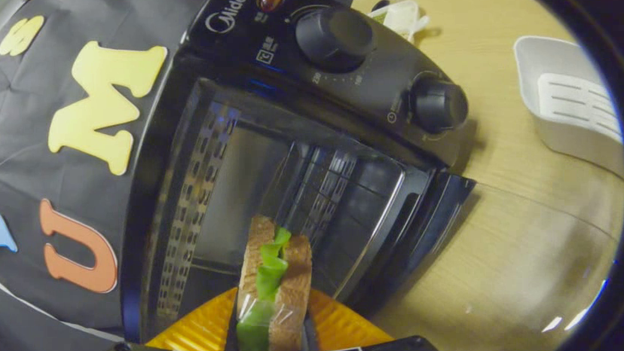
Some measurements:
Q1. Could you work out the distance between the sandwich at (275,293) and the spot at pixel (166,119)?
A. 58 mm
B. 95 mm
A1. B

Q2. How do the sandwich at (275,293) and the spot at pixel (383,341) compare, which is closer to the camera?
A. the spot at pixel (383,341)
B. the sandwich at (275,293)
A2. A

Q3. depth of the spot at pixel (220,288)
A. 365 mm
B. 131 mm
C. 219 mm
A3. A

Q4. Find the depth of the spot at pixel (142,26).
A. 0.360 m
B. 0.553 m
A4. A

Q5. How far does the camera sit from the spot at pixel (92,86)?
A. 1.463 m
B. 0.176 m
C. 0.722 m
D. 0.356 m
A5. D

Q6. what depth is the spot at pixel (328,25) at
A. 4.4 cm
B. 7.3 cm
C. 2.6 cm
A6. B

